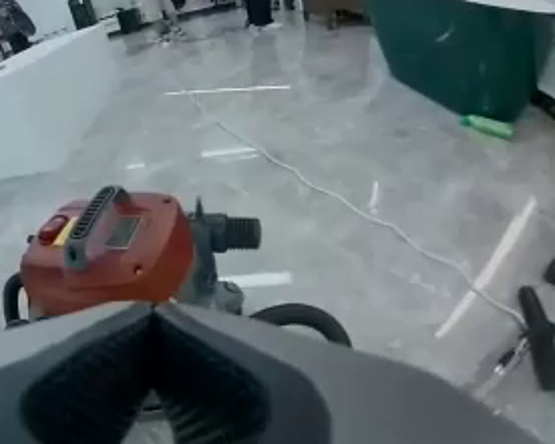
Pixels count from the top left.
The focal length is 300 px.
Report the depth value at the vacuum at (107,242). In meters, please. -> 0.360 meters.
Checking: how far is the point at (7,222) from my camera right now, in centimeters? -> 97.7 centimeters.
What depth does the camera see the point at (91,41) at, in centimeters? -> 162.7 centimeters.
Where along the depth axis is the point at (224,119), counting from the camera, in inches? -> 60.6 inches.
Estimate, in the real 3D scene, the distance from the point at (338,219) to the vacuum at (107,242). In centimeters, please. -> 75.2 centimeters.
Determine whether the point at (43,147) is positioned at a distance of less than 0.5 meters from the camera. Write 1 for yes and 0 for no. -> 0
